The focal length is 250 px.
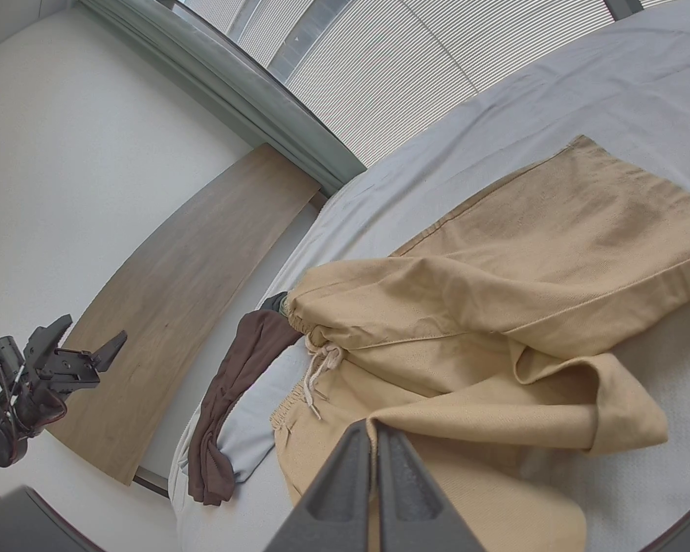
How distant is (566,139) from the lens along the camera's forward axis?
220 mm

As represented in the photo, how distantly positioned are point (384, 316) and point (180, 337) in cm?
82.4

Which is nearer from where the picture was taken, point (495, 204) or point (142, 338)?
point (495, 204)

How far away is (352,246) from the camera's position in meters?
0.542

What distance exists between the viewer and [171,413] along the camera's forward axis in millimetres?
671

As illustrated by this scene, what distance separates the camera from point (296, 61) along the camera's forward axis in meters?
0.946

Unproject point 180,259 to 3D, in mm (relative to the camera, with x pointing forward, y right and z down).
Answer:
(856, -605, -66)

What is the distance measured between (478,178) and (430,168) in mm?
194

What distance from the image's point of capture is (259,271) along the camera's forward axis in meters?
1.030

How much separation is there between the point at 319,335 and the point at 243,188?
1.033 metres

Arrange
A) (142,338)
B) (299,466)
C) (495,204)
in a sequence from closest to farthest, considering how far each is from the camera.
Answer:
1. (299,466)
2. (495,204)
3. (142,338)

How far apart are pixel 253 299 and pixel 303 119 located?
2.756 feet

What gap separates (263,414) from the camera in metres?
0.321

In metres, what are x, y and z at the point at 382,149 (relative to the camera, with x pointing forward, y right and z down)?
(1.155, 0.172, -0.613)

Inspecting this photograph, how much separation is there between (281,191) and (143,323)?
0.826 metres

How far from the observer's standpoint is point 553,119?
0.267 m

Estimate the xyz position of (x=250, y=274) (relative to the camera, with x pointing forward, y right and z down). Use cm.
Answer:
(98.6, -37.7, -1.0)

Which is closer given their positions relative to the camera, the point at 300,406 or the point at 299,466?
the point at 299,466

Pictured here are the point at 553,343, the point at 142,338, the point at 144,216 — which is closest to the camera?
the point at 553,343

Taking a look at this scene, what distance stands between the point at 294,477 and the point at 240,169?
1.241 m

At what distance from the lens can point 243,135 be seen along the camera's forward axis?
4.050ft

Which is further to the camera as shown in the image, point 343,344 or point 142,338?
point 142,338

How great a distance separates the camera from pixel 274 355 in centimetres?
39.0
